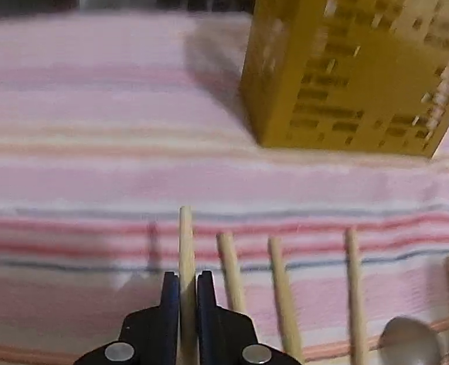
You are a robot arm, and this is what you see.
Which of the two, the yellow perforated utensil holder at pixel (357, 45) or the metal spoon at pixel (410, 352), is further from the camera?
I think the yellow perforated utensil holder.
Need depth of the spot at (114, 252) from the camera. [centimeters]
I'd say 15.6 centimeters.
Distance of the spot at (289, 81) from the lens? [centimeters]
Maybe 19.5 centimeters.
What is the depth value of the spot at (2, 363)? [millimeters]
Close to 109 millimeters.
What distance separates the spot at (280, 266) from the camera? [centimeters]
I'd estimate 16.5 centimeters.
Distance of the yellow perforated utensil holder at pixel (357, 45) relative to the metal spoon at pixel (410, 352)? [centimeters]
They're about 16.0 centimeters apart.
